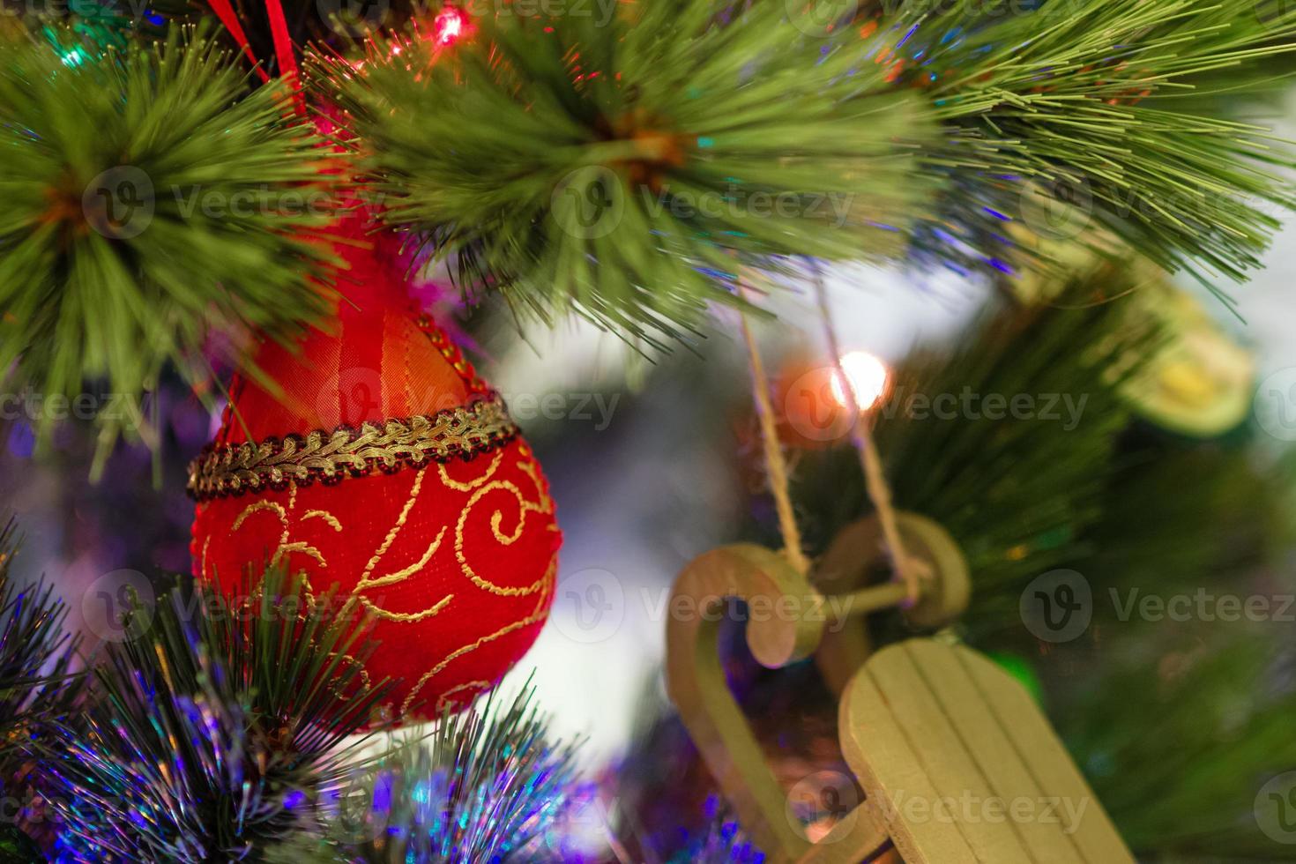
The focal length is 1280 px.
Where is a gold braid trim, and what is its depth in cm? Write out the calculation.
Pixel: (350, 450)
Edge pixels: (189, 478), (513, 424)
Span in the image = sqrt((513 - 189)^2 + (478 - 424)^2) = 328 px
Actual span ≈ 6.4 cm
Depth = focal length * actual span / span in the image = 1280 * 6.4 / 328 = 25.0 cm
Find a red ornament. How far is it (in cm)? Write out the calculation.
Pixel: (385, 491)
Edge pixels: (300, 347), (498, 678)
Span in the image = sqrt((498 - 300)^2 + (678 - 347)^2) = 386 px
Actual span ≈ 7.5 cm
Depth = focal length * actual span / span in the image = 1280 * 7.5 / 386 = 24.9 cm
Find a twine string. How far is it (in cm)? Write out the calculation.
Pixel: (870, 456)
Edge pixels: (810, 264), (914, 601)
Span in the image = sqrt((914 - 810)^2 + (601 - 264)^2) = 353 px
Actual span ≈ 8.7 cm
Depth = focal length * actual span / span in the image = 1280 * 8.7 / 353 = 31.5 cm
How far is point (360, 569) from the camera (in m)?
0.243
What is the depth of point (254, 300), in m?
0.213
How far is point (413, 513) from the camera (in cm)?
24.4
